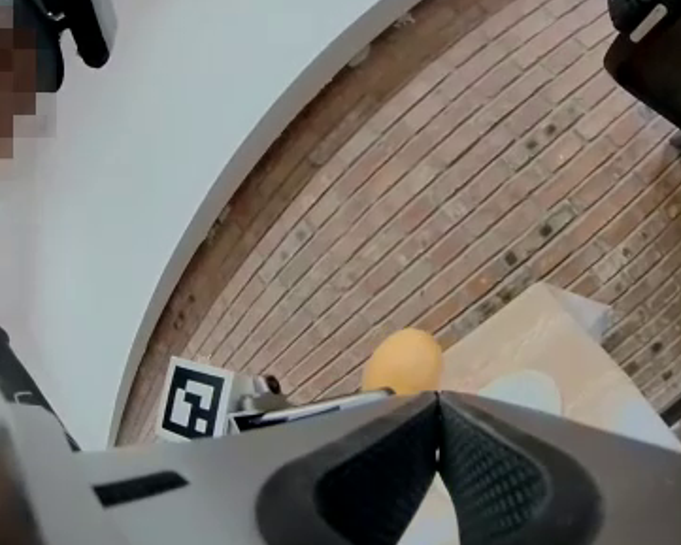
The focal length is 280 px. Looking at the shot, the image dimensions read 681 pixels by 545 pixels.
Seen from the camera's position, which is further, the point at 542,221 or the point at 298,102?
the point at 298,102

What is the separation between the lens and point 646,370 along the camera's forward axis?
1.559 feet

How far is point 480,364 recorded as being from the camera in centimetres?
39.7

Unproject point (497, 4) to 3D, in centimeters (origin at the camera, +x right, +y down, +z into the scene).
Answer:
(34.0, -69.5, 47.7)

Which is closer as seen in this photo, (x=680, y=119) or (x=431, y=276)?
(x=680, y=119)

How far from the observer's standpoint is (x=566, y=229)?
0.519 metres

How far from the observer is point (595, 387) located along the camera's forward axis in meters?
0.172

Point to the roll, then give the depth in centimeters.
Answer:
(400, 363), 21.6 centimeters

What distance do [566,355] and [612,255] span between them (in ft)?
1.594

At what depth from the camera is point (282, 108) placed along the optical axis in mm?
675

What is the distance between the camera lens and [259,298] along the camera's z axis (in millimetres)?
962

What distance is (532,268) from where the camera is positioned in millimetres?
574

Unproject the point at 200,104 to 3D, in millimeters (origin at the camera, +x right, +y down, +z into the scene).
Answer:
(-424, -458, 757)

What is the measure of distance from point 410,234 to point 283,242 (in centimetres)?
38.2

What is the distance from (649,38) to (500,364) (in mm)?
514

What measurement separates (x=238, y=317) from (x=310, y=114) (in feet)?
2.281

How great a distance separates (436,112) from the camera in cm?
60.8

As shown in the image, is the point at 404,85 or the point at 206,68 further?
the point at 206,68
